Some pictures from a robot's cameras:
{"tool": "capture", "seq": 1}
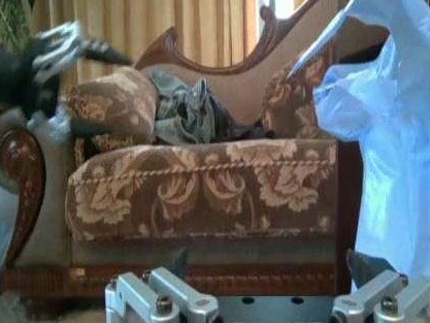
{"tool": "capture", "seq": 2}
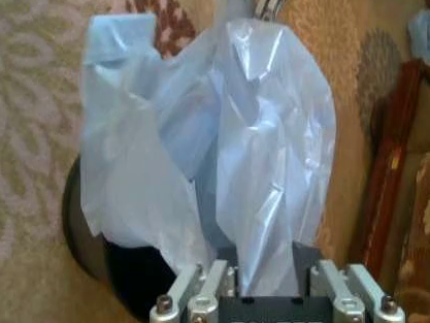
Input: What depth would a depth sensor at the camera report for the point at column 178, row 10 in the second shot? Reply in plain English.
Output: Approximately 0.74 m.
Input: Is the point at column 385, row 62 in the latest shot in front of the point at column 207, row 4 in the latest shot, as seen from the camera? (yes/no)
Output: No.
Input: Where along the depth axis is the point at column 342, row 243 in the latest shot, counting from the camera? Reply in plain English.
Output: Maybe 1.00 m.
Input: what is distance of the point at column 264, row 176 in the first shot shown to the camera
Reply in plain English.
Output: It's 1.05 m away.
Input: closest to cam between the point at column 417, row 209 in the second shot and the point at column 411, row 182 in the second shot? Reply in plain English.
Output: The point at column 417, row 209 in the second shot is nearer the lens.
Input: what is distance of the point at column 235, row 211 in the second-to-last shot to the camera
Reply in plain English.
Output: It's roughly 1.06 m from the lens.
